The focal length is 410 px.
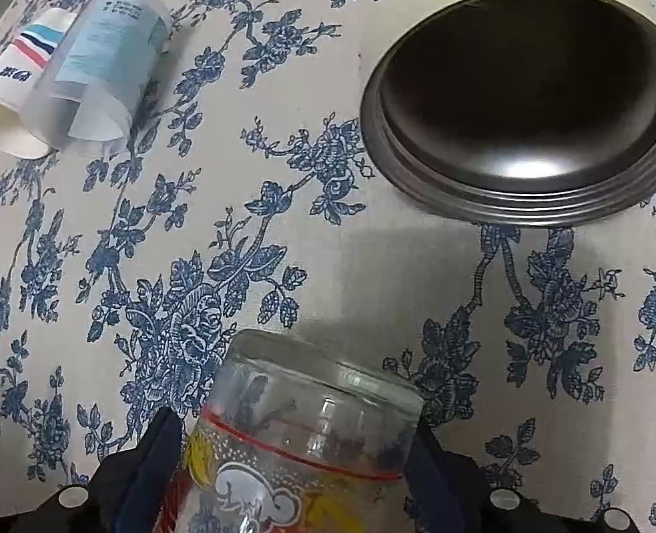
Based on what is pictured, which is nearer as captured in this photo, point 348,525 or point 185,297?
point 348,525

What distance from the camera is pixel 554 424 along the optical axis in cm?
11.0

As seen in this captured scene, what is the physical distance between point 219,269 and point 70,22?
0.659 feet

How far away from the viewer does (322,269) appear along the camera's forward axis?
14.2 cm

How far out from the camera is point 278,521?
0.227 ft

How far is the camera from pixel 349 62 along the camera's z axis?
0.546ft

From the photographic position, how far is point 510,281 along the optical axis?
12.6 centimetres

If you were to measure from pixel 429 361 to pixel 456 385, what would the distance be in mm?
12

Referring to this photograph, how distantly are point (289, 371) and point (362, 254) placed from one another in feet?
0.22

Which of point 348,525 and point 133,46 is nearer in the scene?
point 348,525

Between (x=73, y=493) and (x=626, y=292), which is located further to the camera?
(x=626, y=292)

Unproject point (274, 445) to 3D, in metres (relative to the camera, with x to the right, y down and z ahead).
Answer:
(-0.010, 0.035, 0.075)

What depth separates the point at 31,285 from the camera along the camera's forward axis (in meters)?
0.18

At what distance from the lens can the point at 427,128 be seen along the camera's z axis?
4.75 inches

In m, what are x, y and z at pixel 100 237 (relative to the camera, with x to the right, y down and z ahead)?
(-0.106, -0.016, 0.172)

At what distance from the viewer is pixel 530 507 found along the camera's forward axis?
6.8 centimetres

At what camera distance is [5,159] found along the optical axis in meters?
0.22

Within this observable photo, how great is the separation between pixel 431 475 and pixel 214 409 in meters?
0.05

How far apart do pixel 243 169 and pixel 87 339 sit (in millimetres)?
101

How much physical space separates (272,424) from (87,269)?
14.0 centimetres

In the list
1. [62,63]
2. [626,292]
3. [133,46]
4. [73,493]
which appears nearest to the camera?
[73,493]

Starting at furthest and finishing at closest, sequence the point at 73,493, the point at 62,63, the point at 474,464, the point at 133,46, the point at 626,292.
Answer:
the point at 133,46, the point at 62,63, the point at 626,292, the point at 474,464, the point at 73,493

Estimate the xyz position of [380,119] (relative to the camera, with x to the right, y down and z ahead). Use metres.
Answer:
(0.014, -0.038, 0.101)
